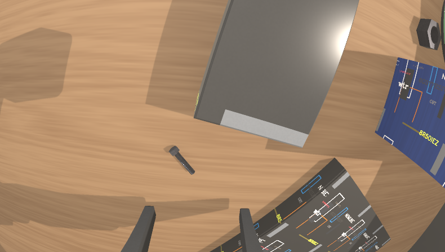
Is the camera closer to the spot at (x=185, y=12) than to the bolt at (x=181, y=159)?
yes

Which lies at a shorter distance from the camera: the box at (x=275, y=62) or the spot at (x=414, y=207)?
the box at (x=275, y=62)

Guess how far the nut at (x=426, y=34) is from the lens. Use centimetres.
7.8 centimetres

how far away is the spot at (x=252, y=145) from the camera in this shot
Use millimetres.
108 millimetres

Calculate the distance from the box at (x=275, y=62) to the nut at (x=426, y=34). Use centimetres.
12.0 centimetres

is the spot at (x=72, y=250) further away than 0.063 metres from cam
yes

